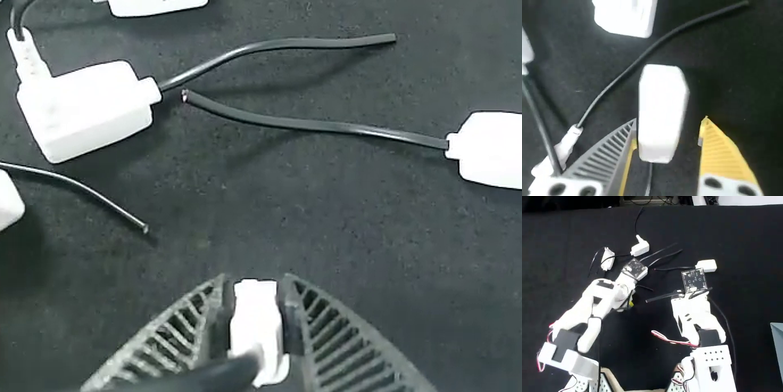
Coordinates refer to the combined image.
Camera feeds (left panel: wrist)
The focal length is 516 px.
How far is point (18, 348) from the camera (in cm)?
19.5
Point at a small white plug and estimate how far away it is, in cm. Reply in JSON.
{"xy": [254, 329], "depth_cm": 12.0}
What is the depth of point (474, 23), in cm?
27.8
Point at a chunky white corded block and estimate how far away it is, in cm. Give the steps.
Position in the image: (83, 107)
Endpoints: (17, 102), (127, 62)
Span in the image = √((127 - 17)² + (102 - 62)²) = 117 px
Physical span ≈ 4.8 cm
Distance from the camera = focal length · physical span / span in the image = 516 · 4.8 / 117 = 21.2 cm
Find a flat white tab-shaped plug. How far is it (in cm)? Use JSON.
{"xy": [514, 152], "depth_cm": 22.2}
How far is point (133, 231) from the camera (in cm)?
21.7
